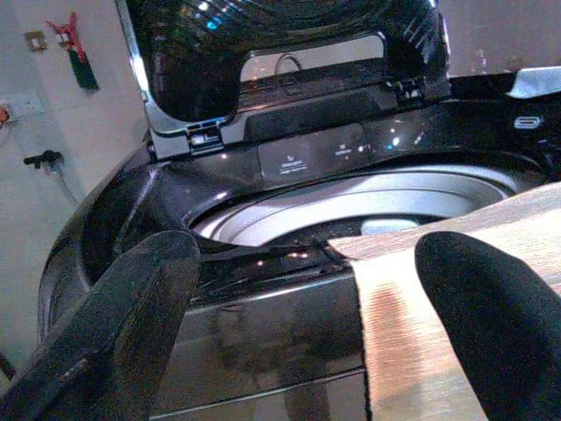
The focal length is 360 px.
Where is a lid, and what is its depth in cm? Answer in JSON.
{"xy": [213, 59], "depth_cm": 49.9}
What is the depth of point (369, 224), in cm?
76.4
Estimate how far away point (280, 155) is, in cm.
59.5
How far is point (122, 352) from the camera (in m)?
0.06
